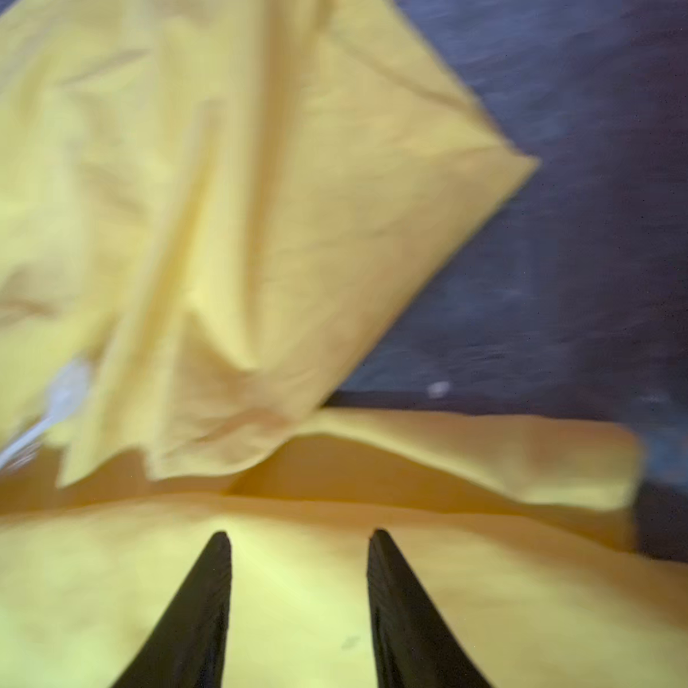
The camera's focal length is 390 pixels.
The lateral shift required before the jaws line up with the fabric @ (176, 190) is 5.7 centimeters to the left.
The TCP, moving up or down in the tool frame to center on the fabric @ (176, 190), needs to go 6.1 centimeters up.
